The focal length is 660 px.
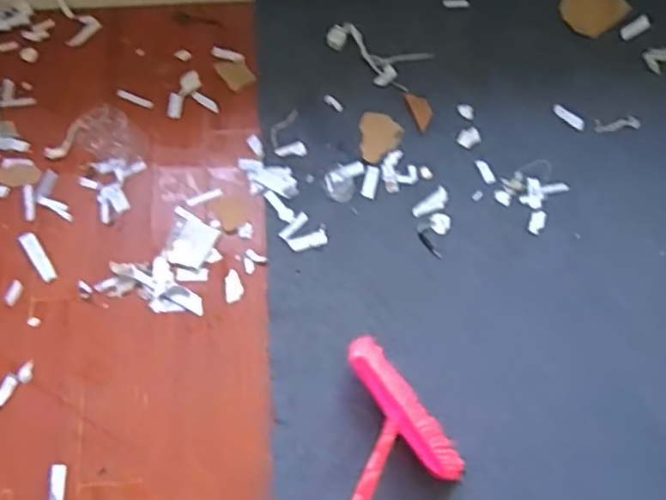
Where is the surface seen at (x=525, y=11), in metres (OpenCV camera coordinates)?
(0.519, -0.642, 1.791)

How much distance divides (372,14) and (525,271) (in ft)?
2.603

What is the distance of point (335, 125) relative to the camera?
1.650 metres

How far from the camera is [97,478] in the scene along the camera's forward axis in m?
1.355

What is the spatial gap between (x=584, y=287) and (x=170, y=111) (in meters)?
1.077

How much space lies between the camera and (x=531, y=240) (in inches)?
60.84

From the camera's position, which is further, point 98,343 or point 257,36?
point 257,36

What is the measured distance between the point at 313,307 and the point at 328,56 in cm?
66.7

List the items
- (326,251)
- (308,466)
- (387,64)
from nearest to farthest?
1. (308,466)
2. (326,251)
3. (387,64)

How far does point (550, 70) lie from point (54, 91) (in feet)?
4.206

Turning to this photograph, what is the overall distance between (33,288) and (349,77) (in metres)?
0.912

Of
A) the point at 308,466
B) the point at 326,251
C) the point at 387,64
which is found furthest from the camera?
the point at 387,64

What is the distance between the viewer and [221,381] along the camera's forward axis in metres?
1.433

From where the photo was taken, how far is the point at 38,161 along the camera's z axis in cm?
160.4

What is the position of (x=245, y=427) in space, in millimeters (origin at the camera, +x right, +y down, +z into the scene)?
(-183, 370, 1385)

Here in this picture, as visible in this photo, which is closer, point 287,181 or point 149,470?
point 149,470

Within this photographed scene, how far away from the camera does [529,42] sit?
176.3 centimetres

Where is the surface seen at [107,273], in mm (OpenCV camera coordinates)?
(-510, 53, 1503)

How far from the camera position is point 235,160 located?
162.1cm

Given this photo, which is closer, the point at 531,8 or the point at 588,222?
the point at 588,222

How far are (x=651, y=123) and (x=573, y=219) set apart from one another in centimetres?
35.8

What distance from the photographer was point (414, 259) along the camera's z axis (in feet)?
4.992

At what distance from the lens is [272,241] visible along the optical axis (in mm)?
1538
